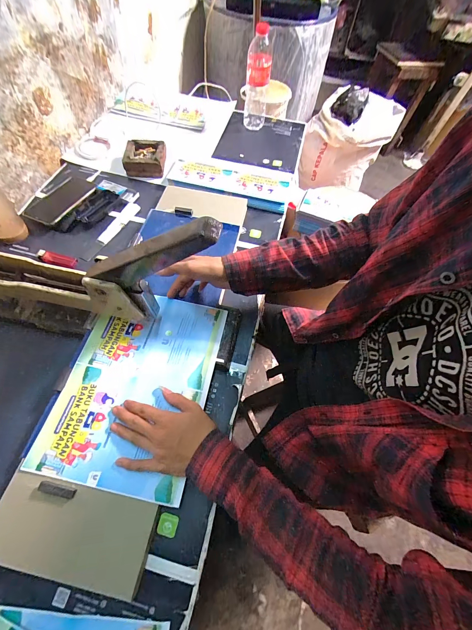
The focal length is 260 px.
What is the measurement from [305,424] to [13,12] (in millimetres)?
965

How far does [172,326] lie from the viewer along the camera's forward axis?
0.47 meters

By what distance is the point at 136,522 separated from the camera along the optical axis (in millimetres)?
338

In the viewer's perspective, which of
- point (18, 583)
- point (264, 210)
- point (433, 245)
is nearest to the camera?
point (433, 245)

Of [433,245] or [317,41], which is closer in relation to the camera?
[433,245]

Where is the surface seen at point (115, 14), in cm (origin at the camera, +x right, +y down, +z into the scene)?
(-34.1, -84.5, 71.5)

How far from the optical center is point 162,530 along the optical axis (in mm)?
355

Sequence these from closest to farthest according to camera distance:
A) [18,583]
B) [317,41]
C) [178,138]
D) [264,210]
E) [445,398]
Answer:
[445,398] → [18,583] → [264,210] → [178,138] → [317,41]

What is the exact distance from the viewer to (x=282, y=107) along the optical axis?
3.560ft

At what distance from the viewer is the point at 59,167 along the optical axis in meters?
0.68

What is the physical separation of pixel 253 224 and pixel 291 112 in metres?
1.16

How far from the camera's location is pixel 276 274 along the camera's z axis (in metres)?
0.40

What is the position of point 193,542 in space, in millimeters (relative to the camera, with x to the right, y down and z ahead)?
(-58, 307, 351)

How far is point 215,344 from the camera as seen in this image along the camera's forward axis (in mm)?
452

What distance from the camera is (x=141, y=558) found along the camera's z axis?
322 mm

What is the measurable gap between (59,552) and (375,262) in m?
0.53

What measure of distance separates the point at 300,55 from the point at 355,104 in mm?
433

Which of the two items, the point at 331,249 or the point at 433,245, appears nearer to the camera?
the point at 433,245

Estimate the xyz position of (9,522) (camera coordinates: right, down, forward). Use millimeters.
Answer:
(-289, 264, 329)

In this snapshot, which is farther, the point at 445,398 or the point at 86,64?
the point at 86,64

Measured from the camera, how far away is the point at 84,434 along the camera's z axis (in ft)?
1.23

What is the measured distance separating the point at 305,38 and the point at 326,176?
61.5 centimetres

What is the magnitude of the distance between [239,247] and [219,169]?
24.9cm
